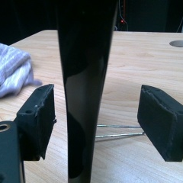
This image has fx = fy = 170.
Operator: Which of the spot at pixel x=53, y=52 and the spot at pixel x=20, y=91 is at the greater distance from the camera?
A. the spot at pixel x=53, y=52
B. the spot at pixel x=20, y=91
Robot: A
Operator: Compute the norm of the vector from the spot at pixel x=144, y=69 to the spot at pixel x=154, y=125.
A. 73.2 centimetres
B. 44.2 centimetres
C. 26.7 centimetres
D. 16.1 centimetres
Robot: C
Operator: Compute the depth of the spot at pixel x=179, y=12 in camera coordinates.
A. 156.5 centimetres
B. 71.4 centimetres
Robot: A
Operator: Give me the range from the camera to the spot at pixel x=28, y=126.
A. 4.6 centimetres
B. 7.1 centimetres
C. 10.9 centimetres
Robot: B
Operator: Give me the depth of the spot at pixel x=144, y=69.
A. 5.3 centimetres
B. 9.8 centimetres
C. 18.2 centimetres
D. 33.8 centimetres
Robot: D
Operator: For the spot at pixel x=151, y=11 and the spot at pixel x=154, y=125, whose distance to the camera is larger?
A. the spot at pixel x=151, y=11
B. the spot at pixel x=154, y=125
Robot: A
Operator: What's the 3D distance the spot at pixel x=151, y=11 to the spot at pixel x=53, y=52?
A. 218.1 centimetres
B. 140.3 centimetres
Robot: B
